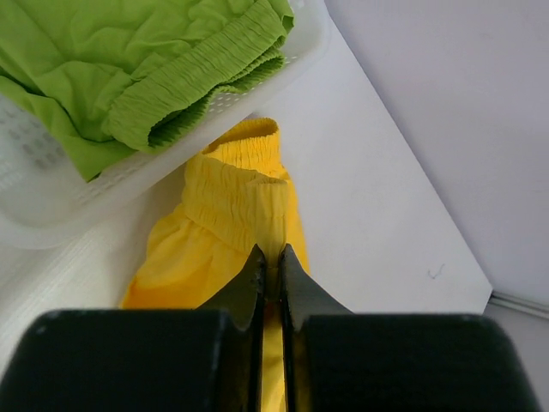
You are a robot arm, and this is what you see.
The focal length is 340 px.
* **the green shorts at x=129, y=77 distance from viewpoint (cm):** 27.5
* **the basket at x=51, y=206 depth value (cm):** 25.1
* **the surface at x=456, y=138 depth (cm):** 55.4
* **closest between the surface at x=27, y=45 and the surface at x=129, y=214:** surface at x=27, y=45
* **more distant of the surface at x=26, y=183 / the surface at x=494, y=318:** surface at x=494, y=318
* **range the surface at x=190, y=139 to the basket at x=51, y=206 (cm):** 11.5
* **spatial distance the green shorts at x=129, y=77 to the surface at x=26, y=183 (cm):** 12.4
